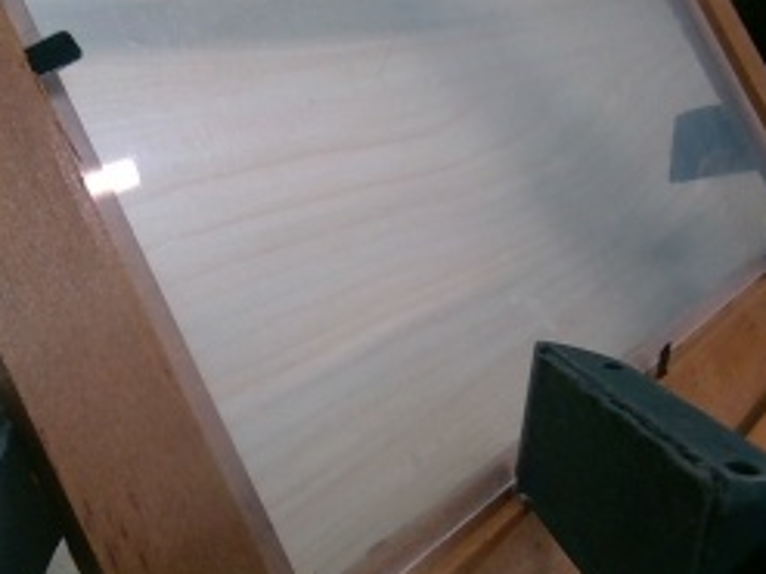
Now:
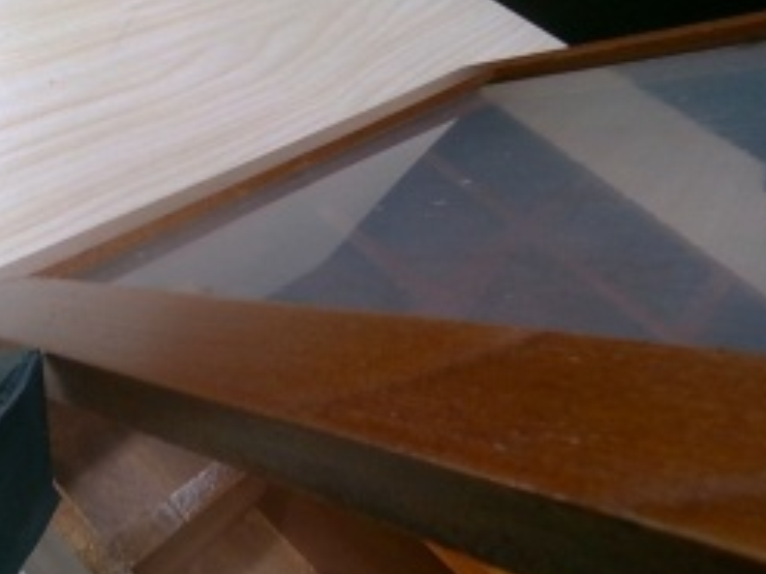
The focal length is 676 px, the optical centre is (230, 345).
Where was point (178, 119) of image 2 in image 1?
[461, 205]
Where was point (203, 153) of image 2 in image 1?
[492, 270]
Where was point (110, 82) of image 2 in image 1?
[379, 122]
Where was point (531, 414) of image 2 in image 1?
on the gripper
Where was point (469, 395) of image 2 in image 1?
on the gripper
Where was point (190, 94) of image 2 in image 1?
[472, 167]
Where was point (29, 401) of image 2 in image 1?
on the gripper
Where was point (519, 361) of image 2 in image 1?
on the gripper
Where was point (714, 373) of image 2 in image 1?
on the gripper
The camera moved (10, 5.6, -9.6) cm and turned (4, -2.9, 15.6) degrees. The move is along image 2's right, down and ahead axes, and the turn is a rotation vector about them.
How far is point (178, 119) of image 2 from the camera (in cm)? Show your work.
In image 1: (461, 205)
Lens distortion: small
With the camera's turn undone = (461, 205) rotated by (-4, 2.9, -15.6) degrees = (455, 190)
Parallax in x = 455 - 178 = 277 px
Pixels from centre = 455 - 230 = 225 px
Depth = (focal length * move right - pixels from centre * move ahead) / parallax = (676 * 10 - 225 * (-9.6)) / 277 = (6760 - (-2160)) / 277 = 8920 / 277 = 32.2 cm
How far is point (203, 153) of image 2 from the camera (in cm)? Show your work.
In image 1: (492, 270)
Lens distortion: small
With the camera's turn undone = (492, 270) rotated by (-4, 2.9, -15.6) degrees = (505, 243)
Parallax in x = 505 - 203 = 302 px
Pixels from centre = 505 - 230 = 275 px
Depth = (focal length * move right - pixels from centre * move ahead) / parallax = (676 * 10 - 275 * (-9.6)) / 302 = (6760 - (-2640)) / 302 = 9400 / 302 = 31.1 cm
